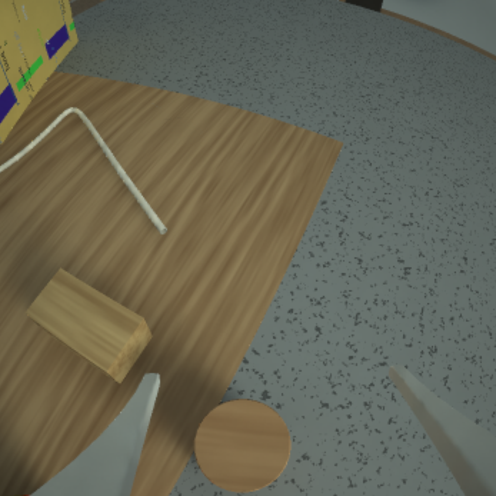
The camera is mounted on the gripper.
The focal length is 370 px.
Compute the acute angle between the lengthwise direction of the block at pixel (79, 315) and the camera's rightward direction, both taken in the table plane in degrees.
approximately 27°
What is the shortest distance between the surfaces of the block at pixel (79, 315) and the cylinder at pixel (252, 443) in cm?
approximately 6 cm
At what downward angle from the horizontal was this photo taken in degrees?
approximately 55°
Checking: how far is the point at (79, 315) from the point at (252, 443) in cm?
approximately 12 cm
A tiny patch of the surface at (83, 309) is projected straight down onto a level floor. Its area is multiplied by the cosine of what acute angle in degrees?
approximately 0°
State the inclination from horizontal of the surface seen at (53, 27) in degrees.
approximately 90°
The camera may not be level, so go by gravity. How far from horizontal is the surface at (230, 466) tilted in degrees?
approximately 0°
